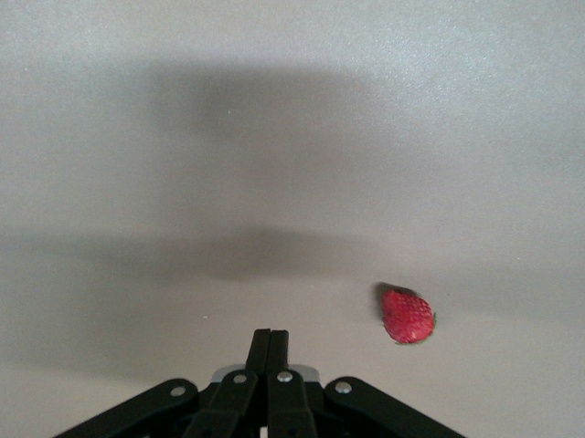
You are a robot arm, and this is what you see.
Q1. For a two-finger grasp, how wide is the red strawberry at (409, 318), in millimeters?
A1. 31 millimeters

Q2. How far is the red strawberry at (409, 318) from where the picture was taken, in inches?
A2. 8.8 inches

